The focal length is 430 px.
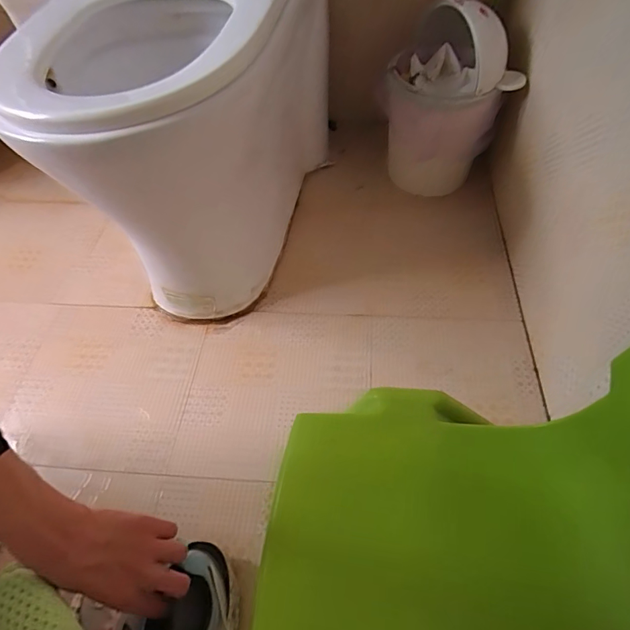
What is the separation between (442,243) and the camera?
0.847m

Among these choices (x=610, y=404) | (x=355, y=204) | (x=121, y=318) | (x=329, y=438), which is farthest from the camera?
(x=355, y=204)

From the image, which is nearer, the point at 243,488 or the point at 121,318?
the point at 243,488

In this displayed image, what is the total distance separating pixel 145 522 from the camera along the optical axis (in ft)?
1.477

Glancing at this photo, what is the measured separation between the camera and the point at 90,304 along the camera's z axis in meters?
0.801

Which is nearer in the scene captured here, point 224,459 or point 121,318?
point 224,459

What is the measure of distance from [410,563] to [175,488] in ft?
1.284

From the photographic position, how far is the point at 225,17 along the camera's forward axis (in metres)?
0.605

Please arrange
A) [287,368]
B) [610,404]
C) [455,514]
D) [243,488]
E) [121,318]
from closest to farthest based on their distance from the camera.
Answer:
[610,404]
[455,514]
[243,488]
[287,368]
[121,318]

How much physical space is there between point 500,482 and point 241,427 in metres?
0.412

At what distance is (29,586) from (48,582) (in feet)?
0.047

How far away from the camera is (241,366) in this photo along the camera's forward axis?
2.365 ft

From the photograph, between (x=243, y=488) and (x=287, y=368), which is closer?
(x=243, y=488)

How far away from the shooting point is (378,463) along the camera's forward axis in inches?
14.97

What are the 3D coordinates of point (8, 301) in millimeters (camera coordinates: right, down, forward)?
(-590, -27, 831)

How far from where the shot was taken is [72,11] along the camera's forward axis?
2.223 ft

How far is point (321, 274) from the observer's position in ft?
2.715

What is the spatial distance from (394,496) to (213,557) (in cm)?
27.9

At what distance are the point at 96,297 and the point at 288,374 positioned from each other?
40.2cm

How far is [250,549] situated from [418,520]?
0.302 meters

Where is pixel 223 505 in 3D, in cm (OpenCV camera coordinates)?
(-12.6, 26.3, 60.3)

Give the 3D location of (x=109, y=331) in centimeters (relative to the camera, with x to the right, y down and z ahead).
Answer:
(-36.9, 2.9, 77.6)

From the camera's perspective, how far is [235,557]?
0.564 m
